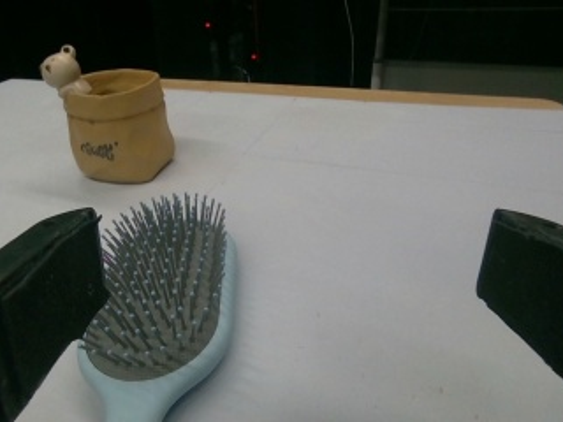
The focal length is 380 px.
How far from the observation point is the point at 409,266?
0.216 m

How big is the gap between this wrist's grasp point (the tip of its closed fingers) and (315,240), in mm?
129

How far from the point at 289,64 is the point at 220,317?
1.749 metres

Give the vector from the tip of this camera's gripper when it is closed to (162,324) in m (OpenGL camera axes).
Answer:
(-0.053, -0.043, -0.050)

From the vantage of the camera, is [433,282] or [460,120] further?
[460,120]

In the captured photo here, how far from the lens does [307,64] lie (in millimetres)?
1663

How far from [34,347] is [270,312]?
0.463ft

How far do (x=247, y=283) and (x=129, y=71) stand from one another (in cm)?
22.1

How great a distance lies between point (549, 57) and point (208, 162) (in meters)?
1.584

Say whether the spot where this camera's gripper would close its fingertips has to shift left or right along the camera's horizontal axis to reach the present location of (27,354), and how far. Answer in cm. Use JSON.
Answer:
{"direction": "left", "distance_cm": 4.4}

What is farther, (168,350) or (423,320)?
(423,320)

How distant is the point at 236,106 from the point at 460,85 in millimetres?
1410

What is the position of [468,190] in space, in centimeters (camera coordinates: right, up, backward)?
(12.9, 1.4, -27.3)

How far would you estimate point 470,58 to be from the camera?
4.984 feet

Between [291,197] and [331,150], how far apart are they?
82 millimetres

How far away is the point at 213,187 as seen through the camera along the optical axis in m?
0.299

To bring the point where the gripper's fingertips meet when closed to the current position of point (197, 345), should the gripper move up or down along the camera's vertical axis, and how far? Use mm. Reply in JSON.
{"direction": "down", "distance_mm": 51}

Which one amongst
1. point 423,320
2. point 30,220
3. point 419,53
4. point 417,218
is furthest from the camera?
point 419,53

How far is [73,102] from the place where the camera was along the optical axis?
274mm

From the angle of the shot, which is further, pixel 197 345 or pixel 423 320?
pixel 423 320

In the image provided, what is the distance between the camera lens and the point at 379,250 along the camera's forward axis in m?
0.229

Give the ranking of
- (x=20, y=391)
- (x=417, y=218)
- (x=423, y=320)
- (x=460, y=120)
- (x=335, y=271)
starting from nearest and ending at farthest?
1. (x=20, y=391)
2. (x=423, y=320)
3. (x=335, y=271)
4. (x=417, y=218)
5. (x=460, y=120)

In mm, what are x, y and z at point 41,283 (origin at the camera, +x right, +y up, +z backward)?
(-42, -13, -64)

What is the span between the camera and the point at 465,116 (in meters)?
0.377

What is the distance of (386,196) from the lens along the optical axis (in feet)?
0.899

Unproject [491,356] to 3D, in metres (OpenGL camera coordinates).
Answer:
(0.090, -0.062, -0.169)

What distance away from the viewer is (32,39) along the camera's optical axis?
1272mm
